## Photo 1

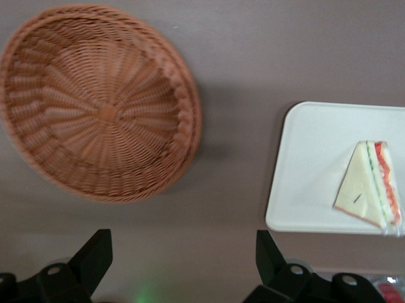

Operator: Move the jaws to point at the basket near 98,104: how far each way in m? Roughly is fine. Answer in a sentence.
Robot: That's 0.16 m to the left and 0.09 m up.
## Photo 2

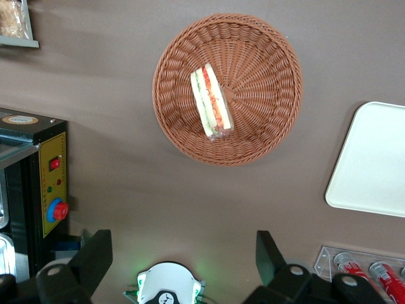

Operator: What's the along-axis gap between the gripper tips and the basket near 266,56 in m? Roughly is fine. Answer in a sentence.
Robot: That'd be 0.36 m.
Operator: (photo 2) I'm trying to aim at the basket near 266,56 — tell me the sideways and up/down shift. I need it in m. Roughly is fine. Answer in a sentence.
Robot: Slide 0.14 m to the right and 0.19 m up.
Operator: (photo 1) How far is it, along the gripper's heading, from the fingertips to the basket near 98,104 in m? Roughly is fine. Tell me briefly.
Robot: Approx. 0.25 m.
